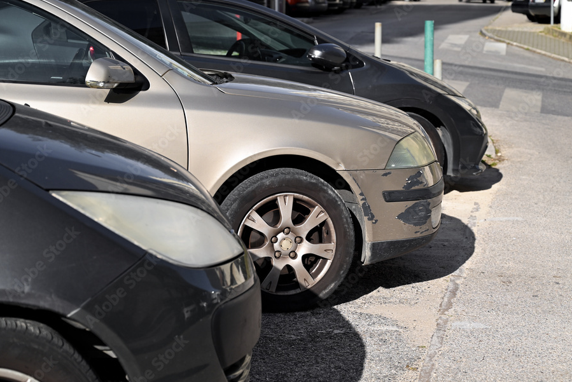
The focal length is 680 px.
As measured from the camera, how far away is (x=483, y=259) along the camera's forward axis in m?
4.69

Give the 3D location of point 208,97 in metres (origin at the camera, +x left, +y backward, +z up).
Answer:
(0.40, -3.51, 0.49)

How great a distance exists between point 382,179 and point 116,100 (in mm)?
1474

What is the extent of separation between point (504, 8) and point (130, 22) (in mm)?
37574

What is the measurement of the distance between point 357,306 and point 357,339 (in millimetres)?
440

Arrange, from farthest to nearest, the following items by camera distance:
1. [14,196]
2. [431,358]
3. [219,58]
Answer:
[219,58], [431,358], [14,196]

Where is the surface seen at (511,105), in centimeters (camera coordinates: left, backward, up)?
(-367, -1099, 139)

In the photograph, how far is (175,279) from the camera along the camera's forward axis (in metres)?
2.03

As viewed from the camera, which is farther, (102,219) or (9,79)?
(9,79)

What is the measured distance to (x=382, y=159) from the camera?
3705 millimetres

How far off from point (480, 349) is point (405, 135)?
125 cm

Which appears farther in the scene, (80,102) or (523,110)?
(523,110)

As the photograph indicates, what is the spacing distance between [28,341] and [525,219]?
4563 millimetres

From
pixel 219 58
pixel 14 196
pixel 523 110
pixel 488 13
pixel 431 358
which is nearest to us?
pixel 14 196

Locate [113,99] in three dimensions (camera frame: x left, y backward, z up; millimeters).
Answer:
(869, -3401, 462)

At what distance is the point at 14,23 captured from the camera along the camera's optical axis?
3.45m

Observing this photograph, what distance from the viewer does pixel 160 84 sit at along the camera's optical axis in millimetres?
3460

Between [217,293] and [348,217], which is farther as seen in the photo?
[348,217]

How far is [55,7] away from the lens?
11.2ft

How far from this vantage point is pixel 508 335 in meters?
3.49

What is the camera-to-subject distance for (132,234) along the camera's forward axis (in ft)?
6.61

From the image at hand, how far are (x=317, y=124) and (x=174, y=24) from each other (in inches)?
79.9

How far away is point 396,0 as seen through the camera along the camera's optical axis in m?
48.3
